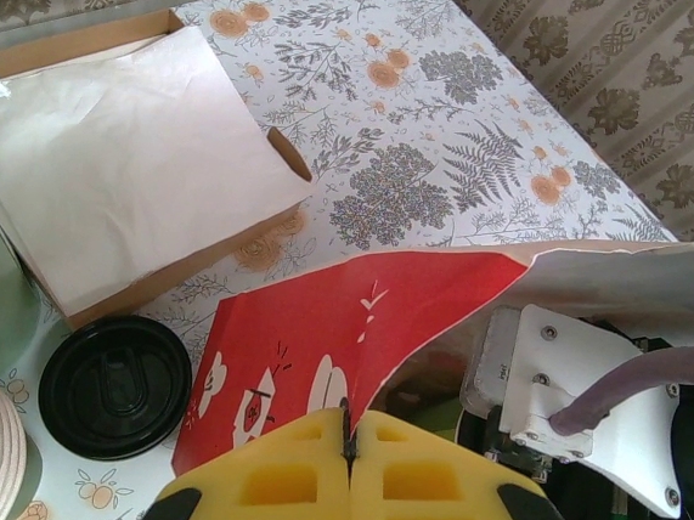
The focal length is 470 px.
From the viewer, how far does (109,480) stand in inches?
11.92

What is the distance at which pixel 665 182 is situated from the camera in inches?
26.21

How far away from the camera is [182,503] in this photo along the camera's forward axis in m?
0.061

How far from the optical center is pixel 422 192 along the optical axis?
0.504m

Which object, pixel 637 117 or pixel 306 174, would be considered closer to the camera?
pixel 306 174

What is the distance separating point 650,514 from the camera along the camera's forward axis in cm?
16.9

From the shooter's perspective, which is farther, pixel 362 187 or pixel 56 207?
pixel 362 187

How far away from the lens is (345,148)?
491mm

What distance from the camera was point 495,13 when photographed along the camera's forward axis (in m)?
0.720

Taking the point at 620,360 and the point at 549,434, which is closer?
the point at 549,434

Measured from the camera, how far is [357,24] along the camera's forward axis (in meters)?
0.583

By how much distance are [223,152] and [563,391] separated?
308mm

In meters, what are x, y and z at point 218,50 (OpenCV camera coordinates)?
(-0.134, -0.218, 0.487)

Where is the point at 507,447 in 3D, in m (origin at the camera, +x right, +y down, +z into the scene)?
(0.057, 0.067, 0.169)

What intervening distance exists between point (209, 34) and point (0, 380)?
37.7cm

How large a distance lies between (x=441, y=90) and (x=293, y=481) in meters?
0.581

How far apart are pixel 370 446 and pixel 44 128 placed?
373 millimetres

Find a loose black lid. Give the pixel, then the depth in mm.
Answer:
(114,385), 307 mm

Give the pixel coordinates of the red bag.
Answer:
[312,334]
